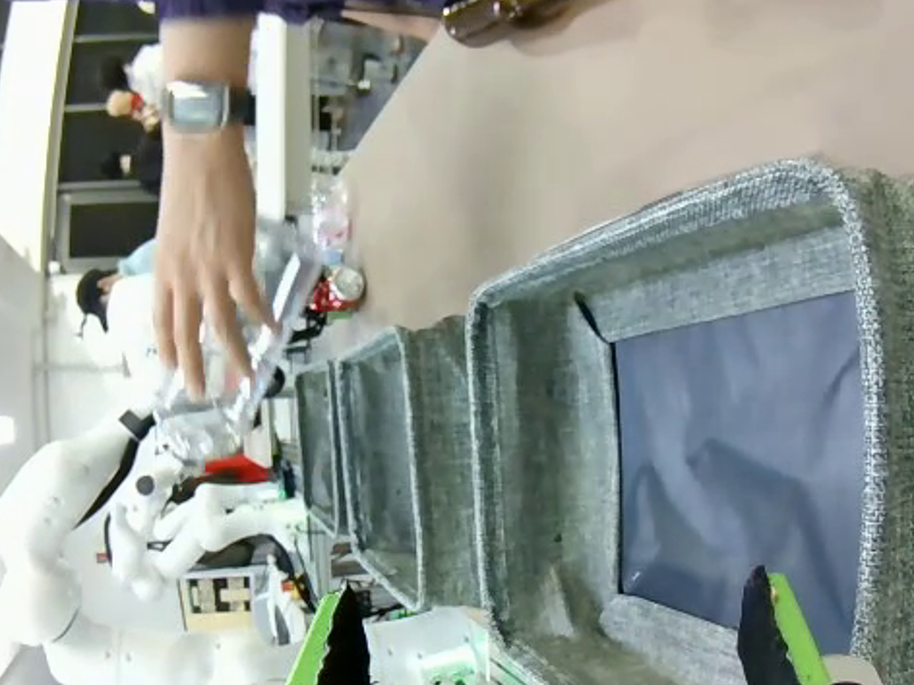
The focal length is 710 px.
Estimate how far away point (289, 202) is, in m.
1.907
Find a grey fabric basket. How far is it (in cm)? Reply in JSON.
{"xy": [432, 536], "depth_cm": 49.7}
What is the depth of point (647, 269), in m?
0.344
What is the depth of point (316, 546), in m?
2.380
